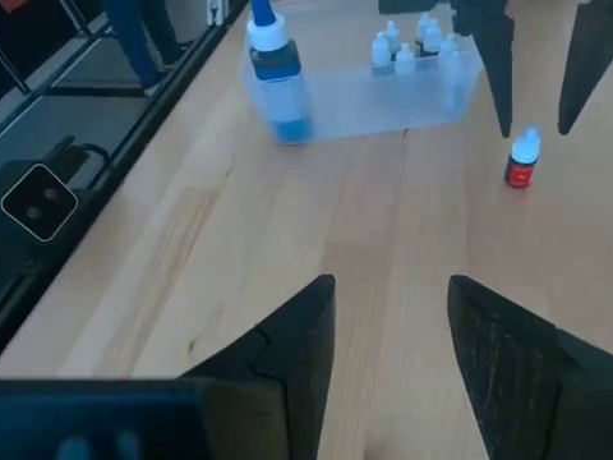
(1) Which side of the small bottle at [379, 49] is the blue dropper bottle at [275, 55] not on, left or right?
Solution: right
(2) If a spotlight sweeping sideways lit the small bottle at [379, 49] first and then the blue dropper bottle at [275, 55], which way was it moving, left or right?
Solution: left
